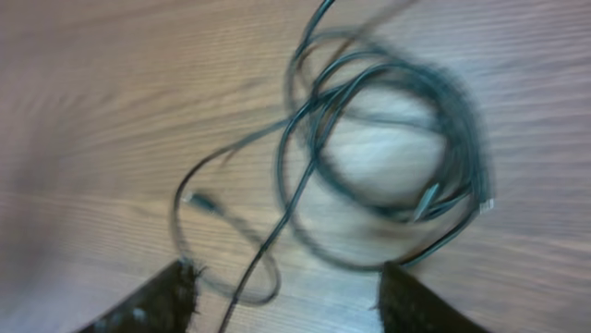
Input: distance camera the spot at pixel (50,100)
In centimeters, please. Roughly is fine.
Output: 38 centimeters
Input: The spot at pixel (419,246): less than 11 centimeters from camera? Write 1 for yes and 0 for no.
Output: 0
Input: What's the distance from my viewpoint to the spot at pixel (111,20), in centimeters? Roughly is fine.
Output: 34 centimeters
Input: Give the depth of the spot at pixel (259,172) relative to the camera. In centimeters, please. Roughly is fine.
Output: 28 centimeters
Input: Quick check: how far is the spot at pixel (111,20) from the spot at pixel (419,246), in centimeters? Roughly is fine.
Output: 40 centimeters
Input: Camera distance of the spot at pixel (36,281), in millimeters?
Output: 385 millimeters
